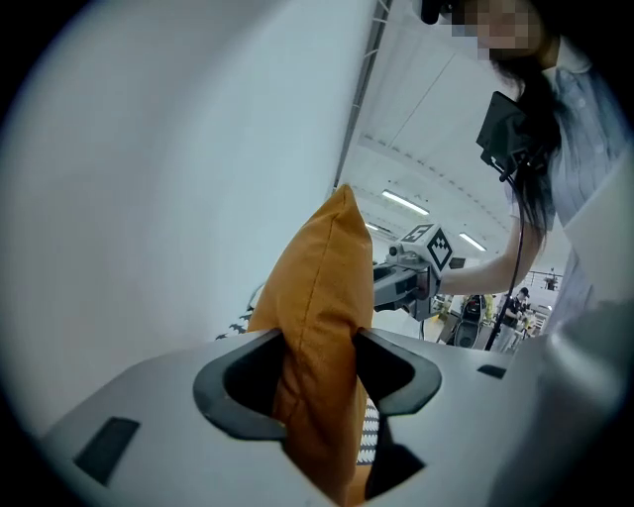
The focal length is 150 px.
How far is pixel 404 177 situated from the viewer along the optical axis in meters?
2.533

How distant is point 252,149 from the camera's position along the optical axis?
24.4 cm

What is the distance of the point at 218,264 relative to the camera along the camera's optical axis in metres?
0.282

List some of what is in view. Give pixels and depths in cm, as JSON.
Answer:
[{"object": "orange pillow", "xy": [317, 298], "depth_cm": 10.0}]

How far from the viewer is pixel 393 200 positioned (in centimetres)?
365.4

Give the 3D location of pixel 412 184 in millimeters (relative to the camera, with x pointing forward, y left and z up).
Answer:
(2639, -1988, 1449)

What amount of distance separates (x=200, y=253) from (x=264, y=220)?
26.2 cm

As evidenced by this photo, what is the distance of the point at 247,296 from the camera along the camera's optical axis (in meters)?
0.500

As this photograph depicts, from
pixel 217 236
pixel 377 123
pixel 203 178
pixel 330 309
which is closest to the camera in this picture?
pixel 330 309

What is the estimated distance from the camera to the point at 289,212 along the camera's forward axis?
713 millimetres

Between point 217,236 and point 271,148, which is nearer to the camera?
point 217,236

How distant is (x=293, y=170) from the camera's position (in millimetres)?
542

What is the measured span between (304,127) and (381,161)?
8.657ft

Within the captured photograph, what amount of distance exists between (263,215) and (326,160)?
1.114 meters

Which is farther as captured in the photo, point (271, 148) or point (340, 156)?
point (340, 156)

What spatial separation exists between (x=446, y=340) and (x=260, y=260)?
3.424 meters

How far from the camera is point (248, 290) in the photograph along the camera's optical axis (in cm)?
49.8

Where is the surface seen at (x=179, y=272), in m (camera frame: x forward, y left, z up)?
(0.178, 0.207, -0.028)
